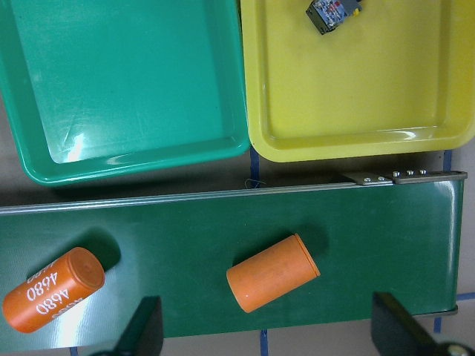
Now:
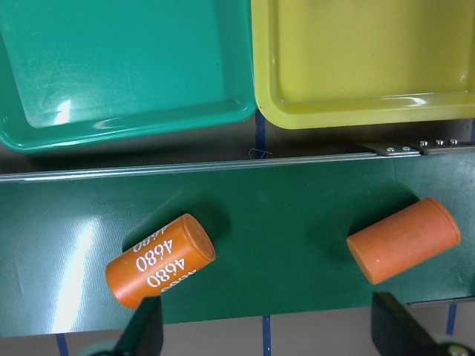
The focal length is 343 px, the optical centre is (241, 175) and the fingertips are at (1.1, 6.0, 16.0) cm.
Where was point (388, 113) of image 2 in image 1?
[370, 147]
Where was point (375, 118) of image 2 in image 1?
[358, 151]
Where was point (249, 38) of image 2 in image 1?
[243, 84]
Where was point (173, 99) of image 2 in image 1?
[178, 137]
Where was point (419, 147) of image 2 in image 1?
[392, 177]
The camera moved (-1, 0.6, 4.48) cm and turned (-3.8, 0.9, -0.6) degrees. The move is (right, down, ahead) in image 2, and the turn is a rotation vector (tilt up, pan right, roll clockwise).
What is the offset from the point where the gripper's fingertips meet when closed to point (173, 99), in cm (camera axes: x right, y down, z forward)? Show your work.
In image 1: (178, 137)
Lens distortion: small
With the camera's turn undone = (178, 137) rotated by (3.8, -0.9, 0.6) degrees = (172, 113)
Parallax in y = 113 - 99 = 14 px
Pixels from centre = 113 - 175 = -62 px
Depth = (focal length * move down - pixels from centre * move ahead) / parallax = (343 * 0.6 - (-62) * 4.48) / 14 = (205.8 - (-277.76)) / 14 = 483.56 / 14 = 34.5 cm
Right of the camera = (x - centre x) * depth / focal length = (173 - 241) * 34.5 / 343 = -6.8 cm
Down from the camera = (y - centre y) * depth / focal length = (99 - 175) * 34.5 / 343 = -7.6 cm
Offset = (right, down, depth) - fingertips = (-6.8, -7.6, 34.5) - (1.1, 6.0, 16.0) = (-7.9, -13.6, 18.5) cm
Between the fingers? no
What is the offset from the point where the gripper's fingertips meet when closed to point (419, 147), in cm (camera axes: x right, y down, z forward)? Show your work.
In image 1: (392, 177)
Lens distortion: small
With the camera's turn undone = (392, 177) rotated by (3.8, -0.9, 0.6) degrees = (386, 156)
Parallax in x = 386 - 419 = -33 px
Pixels from centre = 386 - 241 = 145 px
Depth = (focal length * move right - pixels from centre * move ahead) / parallax = (343 * (-1) - 145 * 4.48) / (-33) = (-343 - 649.6) / (-33) = -992.6 / (-33) = 30.1 cm
Right of the camera = (x - centre x) * depth / focal length = (419 - 241) * 30.1 / 343 = 15.6 cm
Down from the camera = (y - centre y) * depth / focal length = (147 - 175) * 30.1 / 343 = -2.5 cm
Offset = (right, down, depth) - fingertips = (15.6, -2.5, 30.1) - (1.1, 6.0, 16.0) = (14.5, -8.5, 14.1) cm
Between the fingers? no
